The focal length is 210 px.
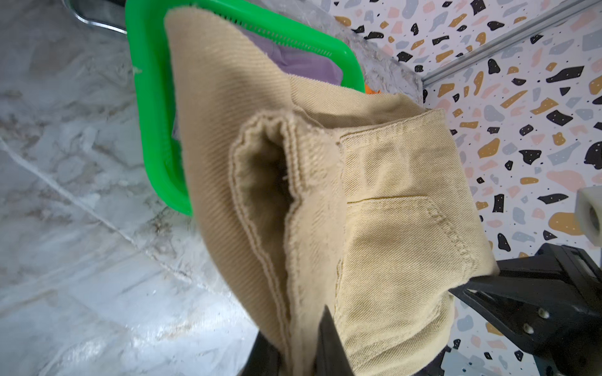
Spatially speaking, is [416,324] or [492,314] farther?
[492,314]

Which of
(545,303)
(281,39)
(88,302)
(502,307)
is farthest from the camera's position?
(281,39)

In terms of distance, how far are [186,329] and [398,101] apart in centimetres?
38.9

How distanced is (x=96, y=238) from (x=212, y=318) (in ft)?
0.624

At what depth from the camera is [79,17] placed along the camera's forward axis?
10.48 inches

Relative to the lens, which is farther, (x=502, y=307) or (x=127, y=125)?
(x=127, y=125)

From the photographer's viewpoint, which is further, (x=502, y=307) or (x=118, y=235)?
(x=118, y=235)

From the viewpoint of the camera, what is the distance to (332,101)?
148mm

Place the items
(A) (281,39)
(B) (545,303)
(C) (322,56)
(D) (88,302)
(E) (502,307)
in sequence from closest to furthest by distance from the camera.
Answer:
(B) (545,303)
(E) (502,307)
(D) (88,302)
(A) (281,39)
(C) (322,56)

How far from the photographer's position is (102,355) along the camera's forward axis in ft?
0.845

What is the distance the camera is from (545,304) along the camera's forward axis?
16.1 cm

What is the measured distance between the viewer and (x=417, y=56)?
2.291ft

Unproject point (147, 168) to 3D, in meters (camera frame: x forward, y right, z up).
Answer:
(0.221, -0.161, 0.019)

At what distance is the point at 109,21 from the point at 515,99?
0.927 metres

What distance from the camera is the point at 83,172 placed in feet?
0.856

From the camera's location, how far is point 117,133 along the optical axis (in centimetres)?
28.2

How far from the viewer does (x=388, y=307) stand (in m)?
0.166

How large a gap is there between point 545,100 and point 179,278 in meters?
0.926

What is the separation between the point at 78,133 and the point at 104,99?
0.169ft

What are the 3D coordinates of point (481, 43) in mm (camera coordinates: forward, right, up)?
(648, 541, 408)

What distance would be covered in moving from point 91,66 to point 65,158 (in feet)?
0.378

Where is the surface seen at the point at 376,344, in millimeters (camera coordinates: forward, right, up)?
(164, 59, -115)

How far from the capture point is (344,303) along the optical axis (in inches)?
6.15
